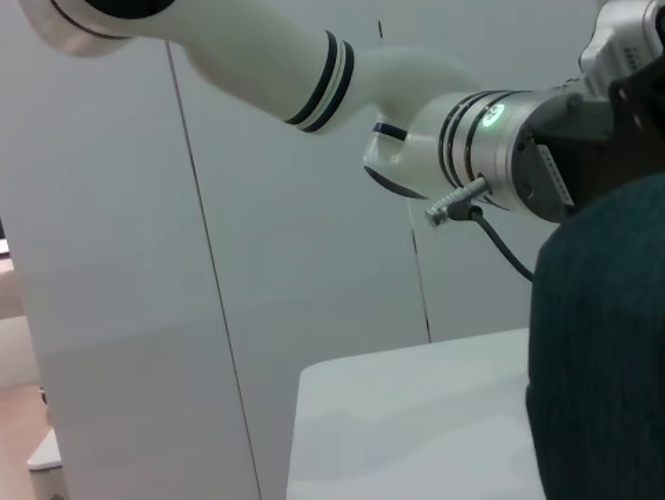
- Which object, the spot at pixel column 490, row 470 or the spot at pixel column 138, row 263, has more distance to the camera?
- Of the spot at pixel column 490, row 470 and the spot at pixel column 138, row 263, the one farther from the camera is the spot at pixel column 138, row 263.
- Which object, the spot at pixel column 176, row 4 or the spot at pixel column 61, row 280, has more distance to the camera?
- Of the spot at pixel column 176, row 4 and the spot at pixel column 61, row 280, the one farther from the camera is the spot at pixel column 61, row 280.
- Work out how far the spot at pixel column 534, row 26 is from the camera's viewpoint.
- From where the picture was taken, the spot at pixel column 534, row 26 is about 1.39 meters away.
